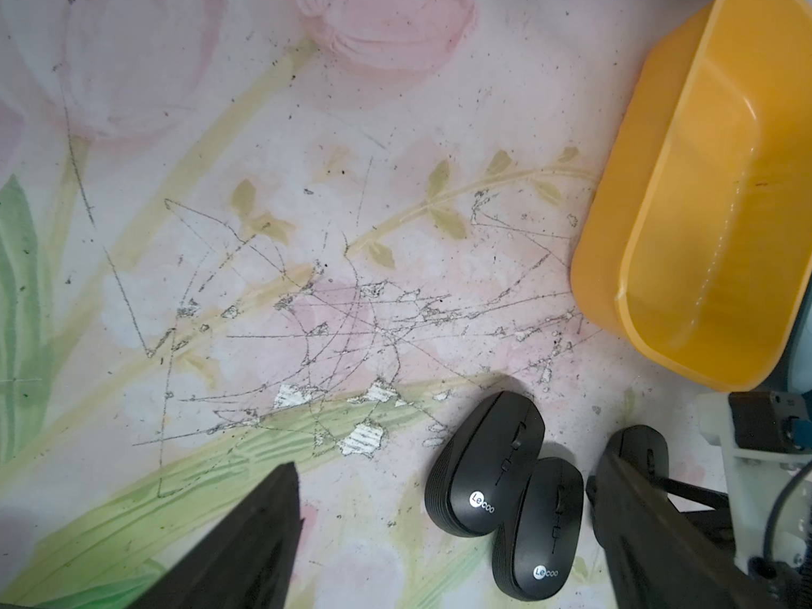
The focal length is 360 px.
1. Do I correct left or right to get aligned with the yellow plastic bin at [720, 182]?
Looks like right.
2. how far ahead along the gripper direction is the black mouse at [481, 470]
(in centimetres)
Something like 9.2cm.
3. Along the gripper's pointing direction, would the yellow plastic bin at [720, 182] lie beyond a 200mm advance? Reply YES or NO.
YES
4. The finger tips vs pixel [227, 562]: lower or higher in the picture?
The finger tips are higher in the picture.
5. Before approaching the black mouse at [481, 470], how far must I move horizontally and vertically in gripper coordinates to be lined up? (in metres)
It's 0.018m to the right and 0.116m down in the gripper's frame.
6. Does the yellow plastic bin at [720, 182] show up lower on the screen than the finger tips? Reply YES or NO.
NO.
